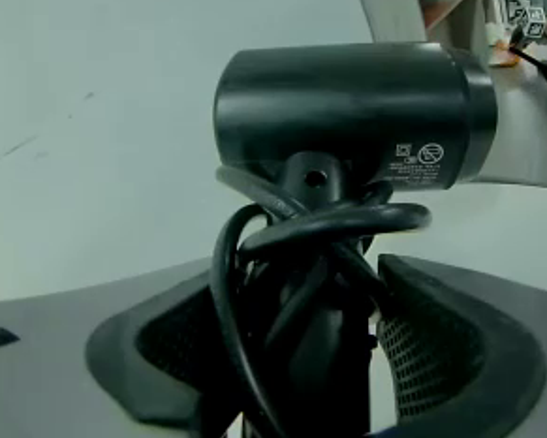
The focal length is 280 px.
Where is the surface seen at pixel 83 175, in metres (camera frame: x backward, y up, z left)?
(-0.318, 0.037, 0.227)

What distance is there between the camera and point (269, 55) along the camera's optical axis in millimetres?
113

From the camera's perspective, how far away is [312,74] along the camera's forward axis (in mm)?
107

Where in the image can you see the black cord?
[239, 343]

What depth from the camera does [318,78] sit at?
0.106 m

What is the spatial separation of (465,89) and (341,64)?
0.056 meters

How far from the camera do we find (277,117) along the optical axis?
0.371 feet

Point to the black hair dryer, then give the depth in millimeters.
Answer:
[358,111], 105 millimeters

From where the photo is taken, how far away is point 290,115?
11.1cm

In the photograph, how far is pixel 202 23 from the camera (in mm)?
326

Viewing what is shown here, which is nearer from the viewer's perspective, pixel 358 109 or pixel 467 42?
pixel 358 109

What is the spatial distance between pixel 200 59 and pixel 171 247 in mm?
267

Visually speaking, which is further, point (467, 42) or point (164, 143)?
point (467, 42)

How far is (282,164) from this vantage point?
0.118m

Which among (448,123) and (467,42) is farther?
(467,42)

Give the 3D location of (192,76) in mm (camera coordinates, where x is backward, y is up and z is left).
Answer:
(-350, 186, 116)

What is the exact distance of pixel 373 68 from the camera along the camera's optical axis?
0.101 m

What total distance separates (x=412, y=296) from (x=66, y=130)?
14.36 inches

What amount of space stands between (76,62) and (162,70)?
106mm
